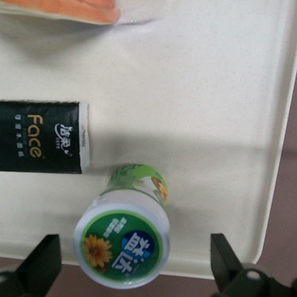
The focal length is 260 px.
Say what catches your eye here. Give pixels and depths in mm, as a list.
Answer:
- tray (218, 92): 202 mm
- black Face packet (34, 144): 192 mm

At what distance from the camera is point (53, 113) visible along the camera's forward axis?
187mm

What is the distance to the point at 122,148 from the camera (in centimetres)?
21.7

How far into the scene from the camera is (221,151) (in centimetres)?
21.1

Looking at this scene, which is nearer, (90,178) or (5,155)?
(5,155)

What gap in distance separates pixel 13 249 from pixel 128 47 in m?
0.210

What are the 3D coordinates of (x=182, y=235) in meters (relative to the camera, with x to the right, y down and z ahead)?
(0.030, 0.077, 0.230)

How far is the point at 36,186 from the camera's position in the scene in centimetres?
23.0

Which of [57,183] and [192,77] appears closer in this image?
[192,77]

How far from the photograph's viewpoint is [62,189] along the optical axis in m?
0.229

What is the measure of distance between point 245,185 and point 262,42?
0.113 m

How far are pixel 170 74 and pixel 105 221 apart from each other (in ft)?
0.399

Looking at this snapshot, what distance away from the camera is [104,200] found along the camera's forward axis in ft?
0.472

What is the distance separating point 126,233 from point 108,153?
0.300 feet

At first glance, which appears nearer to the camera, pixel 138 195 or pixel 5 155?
pixel 138 195

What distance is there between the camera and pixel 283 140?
0.208m

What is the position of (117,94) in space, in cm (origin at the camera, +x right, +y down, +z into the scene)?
(-2.4, -4.3, 20.8)

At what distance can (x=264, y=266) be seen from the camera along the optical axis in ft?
0.765
